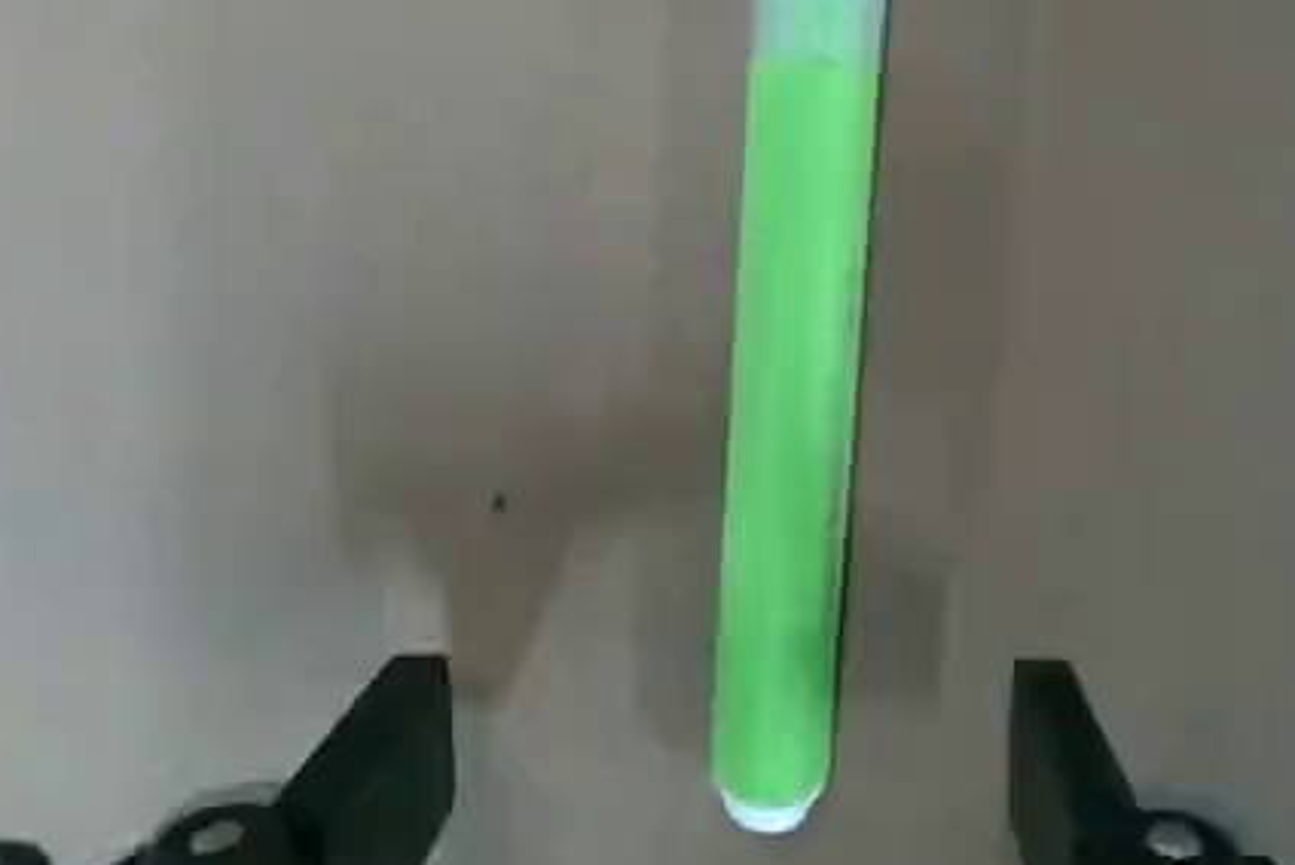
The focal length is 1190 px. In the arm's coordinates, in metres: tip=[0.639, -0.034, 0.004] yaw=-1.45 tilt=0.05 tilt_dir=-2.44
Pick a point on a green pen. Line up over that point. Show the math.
Green pen: pixel (798, 276)
Where the gripper would land: (736, 694)
Gap right in the image ≈ 0.009 m
Gap up in the image ≈ 0.056 m
Image right, in the arm's axes = (cos(yaw), sin(yaw)) = (cos(-1.45), sin(-1.45)) = (0.121, -0.993)
Image up, in the arm's axes = (-sin(yaw), cos(yaw)) = (0.993, 0.121)
Move = gap right × image right + gap up × image up = 0.009 × (0.121, -0.993) + 0.056 × (0.993, 0.121) = (0.057, -0.002) m
Goal = tip + move = (0.639, -0.034) + (0.057, -0.002) = (0.696, -0.036) m
Length of the move = √(0.057² + (-0.002)²) = 0.057 m
Already lined up (within 0.02 m)? 0.057 ≥ 0.02, so no
